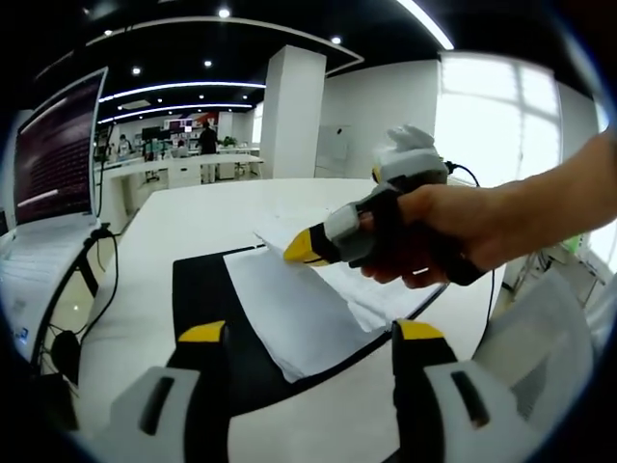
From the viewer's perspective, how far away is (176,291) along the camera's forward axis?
276mm

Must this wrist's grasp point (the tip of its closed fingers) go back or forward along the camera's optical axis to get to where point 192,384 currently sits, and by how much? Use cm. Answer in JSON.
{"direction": "back", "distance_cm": 6.8}

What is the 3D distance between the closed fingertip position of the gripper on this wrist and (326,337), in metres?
0.146

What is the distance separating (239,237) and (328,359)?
1.168 feet

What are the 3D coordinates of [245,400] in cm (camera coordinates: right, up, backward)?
(-6.8, -17.5, -14.8)

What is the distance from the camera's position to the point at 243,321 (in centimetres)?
25.1

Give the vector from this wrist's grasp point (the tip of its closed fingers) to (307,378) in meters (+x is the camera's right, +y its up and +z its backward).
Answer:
(-0.008, -0.107, -0.069)

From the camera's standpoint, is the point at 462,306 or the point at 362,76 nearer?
the point at 462,306

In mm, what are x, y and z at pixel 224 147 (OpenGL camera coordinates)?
(-2325, 2266, -4775)

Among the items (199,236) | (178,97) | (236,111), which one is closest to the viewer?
(199,236)

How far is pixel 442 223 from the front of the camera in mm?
132

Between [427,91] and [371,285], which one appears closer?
[371,285]

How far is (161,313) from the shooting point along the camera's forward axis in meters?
0.227

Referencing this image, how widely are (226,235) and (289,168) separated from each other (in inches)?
105.15

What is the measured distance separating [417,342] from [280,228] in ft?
1.616

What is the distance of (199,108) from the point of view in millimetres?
5264

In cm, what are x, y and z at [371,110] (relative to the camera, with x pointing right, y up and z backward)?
(98.7, 196.3, -277.2)

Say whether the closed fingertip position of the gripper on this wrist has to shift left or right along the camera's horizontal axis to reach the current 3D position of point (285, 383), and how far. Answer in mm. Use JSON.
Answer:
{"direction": "left", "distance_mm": 31}

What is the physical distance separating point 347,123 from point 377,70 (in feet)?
3.840

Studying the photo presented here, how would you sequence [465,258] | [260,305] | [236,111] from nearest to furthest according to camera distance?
[465,258]
[260,305]
[236,111]

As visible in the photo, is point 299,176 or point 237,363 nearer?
point 237,363

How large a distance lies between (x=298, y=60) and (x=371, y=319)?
331.5 cm

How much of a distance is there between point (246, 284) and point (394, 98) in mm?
3225

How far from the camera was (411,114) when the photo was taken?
2.244 m

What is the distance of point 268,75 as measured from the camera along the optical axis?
257.8 cm

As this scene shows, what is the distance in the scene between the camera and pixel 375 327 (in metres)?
0.251

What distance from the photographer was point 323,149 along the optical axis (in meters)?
3.644
